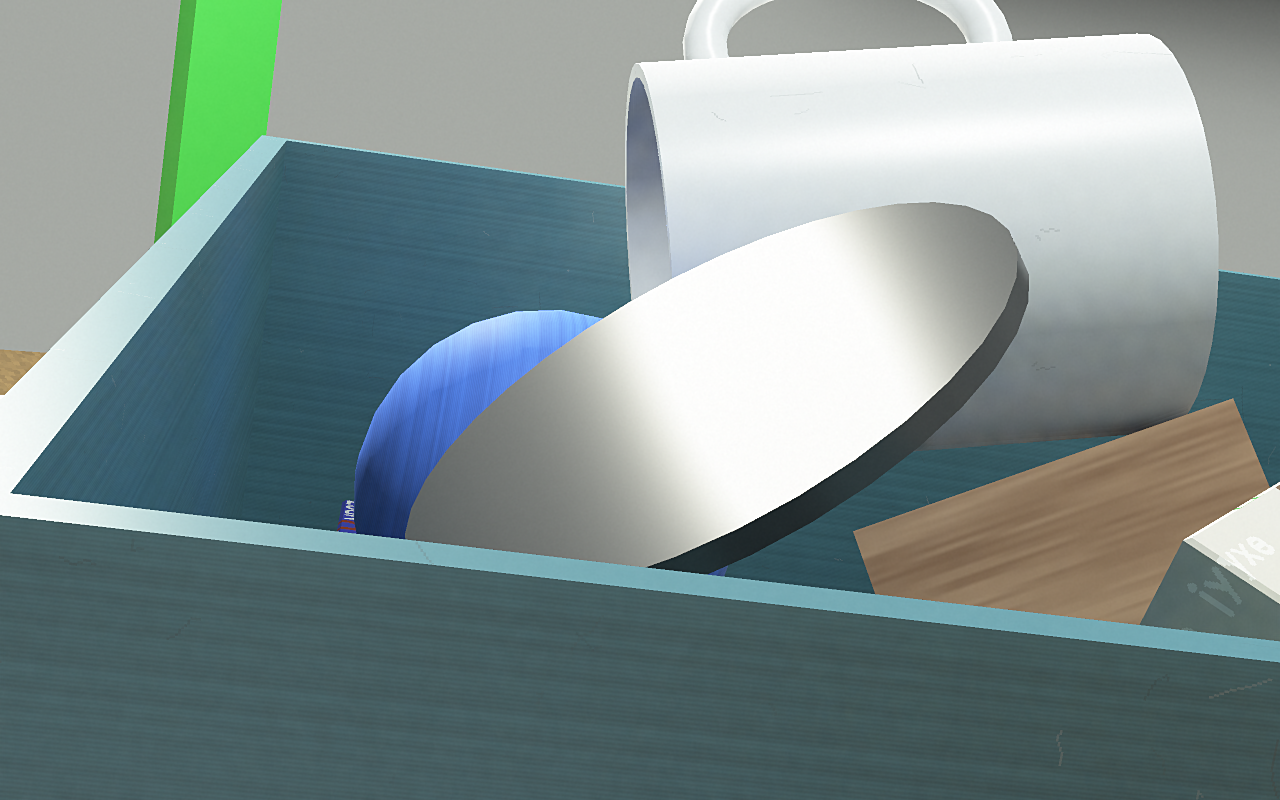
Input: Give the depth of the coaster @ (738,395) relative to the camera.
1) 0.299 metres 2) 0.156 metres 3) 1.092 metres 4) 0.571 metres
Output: 1
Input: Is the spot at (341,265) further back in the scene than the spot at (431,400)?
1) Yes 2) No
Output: 1
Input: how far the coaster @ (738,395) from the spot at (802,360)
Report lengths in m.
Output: 0.010 metres
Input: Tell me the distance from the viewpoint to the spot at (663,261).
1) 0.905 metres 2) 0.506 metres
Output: 2
